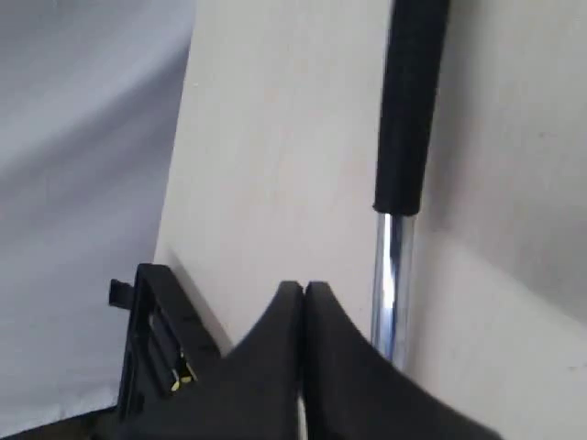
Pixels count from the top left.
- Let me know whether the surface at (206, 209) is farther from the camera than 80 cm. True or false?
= False.
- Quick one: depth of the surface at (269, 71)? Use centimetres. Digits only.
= 29.4
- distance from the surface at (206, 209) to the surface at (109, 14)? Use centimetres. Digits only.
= 54.0
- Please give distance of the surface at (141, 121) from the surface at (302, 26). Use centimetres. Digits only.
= 64.1
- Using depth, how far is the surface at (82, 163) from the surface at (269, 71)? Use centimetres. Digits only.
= 63.8
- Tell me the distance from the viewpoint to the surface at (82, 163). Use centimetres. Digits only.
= 81.8
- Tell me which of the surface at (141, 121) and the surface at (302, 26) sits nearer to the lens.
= surface at (302, 26)
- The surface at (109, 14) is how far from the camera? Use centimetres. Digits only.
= 74.6
